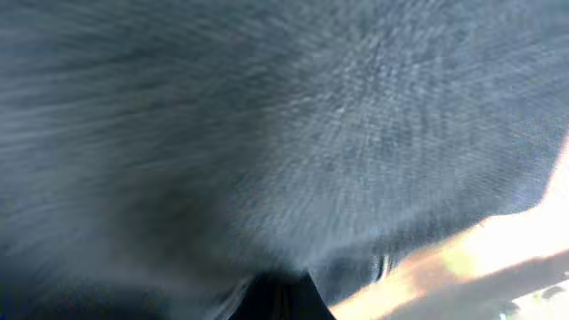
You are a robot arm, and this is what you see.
How far does the camera sit from the spot at pixel <301, 282>?
0.069 metres
How far does the camera sit from the spot at pixel <422, 284>?
0.322 metres
How far does the camera sit from the spot at pixel <409, 284>?
0.317 metres
How far does the camera sit from the spot at pixel <436, 281>?
0.326 metres
How far does the camera sit from the spot at pixel <418, 284>?
0.320 metres
How far does the camera sit from the spot at pixel <411, 305>?
0.334 metres
The spot at pixel <388, 285> is how far from the camera?
0.309 metres
